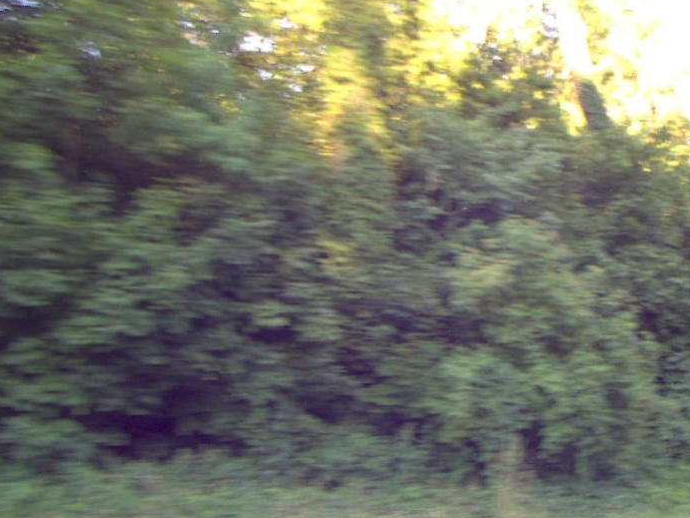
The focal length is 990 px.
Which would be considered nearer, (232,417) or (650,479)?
(232,417)

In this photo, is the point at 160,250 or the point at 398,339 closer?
the point at 160,250

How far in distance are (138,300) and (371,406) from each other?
3930 millimetres

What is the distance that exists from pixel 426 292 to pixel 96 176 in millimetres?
5288

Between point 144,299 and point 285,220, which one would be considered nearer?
point 144,299

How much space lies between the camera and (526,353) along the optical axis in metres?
14.8

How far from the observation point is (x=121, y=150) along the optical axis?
1477 centimetres

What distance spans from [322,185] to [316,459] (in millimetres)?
4569

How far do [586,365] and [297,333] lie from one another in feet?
14.8

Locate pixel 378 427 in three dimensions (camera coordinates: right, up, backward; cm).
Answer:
(52, -254, -1535)

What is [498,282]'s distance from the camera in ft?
52.1

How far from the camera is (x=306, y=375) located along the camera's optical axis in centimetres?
1455

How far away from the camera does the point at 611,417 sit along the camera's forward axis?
15.4 metres

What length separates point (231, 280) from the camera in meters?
14.5

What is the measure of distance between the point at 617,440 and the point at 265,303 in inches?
242

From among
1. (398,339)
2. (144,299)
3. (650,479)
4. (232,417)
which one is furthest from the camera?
(650,479)

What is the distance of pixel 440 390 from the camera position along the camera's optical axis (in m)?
14.7

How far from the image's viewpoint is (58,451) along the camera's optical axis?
488 inches

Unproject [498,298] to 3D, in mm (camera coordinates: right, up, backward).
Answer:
(2441, -602, -15620)

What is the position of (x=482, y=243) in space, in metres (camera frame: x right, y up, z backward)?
(2.34, 0.24, -16.84)

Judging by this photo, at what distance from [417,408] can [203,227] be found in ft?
14.1

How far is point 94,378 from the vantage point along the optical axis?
1254cm

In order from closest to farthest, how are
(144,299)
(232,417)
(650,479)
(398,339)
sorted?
(144,299) → (232,417) → (398,339) → (650,479)
